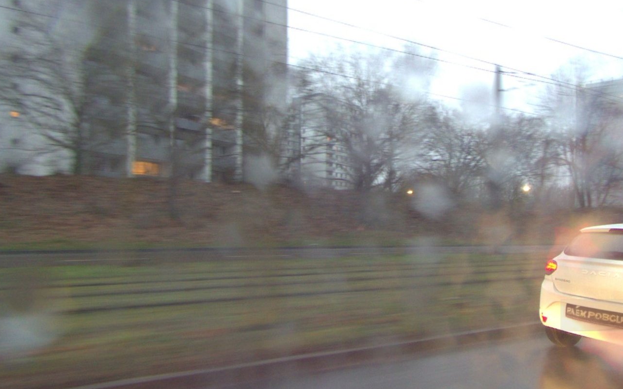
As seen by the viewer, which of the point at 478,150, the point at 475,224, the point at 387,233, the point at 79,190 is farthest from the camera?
the point at 478,150

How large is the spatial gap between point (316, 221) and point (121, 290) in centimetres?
2110

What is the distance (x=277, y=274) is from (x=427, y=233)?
73.1 feet

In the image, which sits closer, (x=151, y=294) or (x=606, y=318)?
(x=606, y=318)

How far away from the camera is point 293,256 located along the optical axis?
16.7 m

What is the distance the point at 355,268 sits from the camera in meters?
12.6

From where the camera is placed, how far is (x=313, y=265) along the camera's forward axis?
13.3m

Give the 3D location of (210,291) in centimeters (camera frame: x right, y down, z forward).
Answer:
(-180, 167, 852)

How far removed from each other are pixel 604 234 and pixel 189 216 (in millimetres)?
22742

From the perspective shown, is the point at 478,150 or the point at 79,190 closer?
the point at 79,190

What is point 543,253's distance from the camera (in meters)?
4.69

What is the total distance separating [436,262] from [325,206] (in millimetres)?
17181

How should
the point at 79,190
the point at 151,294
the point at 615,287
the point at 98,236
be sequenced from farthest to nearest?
1. the point at 79,190
2. the point at 98,236
3. the point at 151,294
4. the point at 615,287

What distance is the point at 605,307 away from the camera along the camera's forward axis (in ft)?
13.6

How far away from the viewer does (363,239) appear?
2785cm

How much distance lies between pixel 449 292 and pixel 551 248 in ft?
13.8

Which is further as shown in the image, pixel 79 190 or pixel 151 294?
pixel 79 190

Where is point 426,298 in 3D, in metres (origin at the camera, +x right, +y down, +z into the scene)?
(1.91, 1.65, 7.78)

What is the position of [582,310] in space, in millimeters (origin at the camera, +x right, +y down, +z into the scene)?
(2504, 1034, 4276)

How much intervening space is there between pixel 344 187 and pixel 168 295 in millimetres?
28279

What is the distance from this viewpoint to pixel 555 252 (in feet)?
15.0

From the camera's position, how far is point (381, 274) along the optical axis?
11.1 meters

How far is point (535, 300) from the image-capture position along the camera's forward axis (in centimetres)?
465
